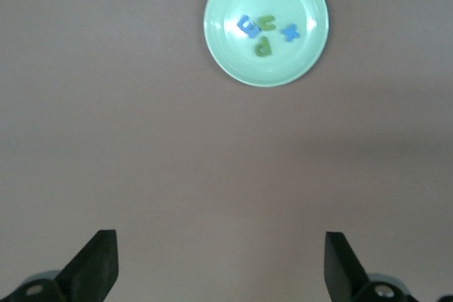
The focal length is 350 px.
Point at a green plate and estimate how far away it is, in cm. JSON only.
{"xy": [222, 61], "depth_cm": 59.0}
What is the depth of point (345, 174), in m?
0.627
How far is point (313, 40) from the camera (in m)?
0.580
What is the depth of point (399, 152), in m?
0.613
